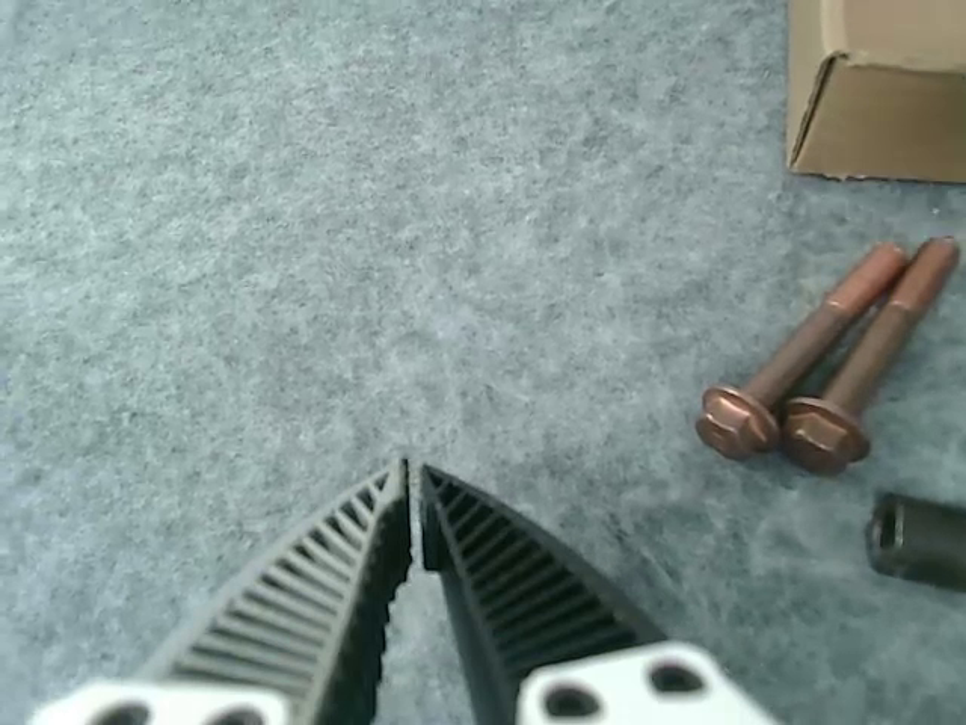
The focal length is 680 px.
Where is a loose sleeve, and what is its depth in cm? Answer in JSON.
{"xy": [918, 541], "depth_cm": 14.1}
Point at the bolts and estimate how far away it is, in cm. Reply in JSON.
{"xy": [796, 352], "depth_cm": 16.5}
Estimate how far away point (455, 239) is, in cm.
20.7
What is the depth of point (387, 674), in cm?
15.9
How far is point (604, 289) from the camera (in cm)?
19.1
